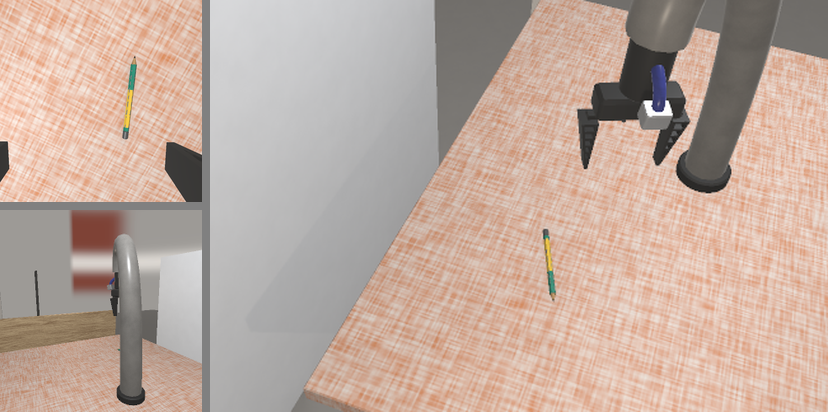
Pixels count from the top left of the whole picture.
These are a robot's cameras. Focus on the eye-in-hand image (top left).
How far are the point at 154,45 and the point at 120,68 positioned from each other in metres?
0.061

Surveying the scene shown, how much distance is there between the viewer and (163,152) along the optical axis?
1.157 feet

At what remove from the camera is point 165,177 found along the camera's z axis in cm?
36.1

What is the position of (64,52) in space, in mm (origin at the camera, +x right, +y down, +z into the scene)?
(-56, -73, 311)

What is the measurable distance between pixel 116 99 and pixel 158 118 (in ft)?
0.251

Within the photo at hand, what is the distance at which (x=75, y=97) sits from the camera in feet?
1.066

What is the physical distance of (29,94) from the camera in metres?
0.319

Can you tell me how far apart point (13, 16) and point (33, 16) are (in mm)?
30

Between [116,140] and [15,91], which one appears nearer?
[15,91]

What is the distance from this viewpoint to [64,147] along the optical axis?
33.8 centimetres

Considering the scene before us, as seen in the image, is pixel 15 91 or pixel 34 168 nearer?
pixel 15 91

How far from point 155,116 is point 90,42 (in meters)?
0.155

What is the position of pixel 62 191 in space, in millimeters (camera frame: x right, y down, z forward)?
(-66, 154, 352)

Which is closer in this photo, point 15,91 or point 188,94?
point 15,91

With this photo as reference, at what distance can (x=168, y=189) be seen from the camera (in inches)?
14.40

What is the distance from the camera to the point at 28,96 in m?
0.319

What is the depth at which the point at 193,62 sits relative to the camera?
329mm
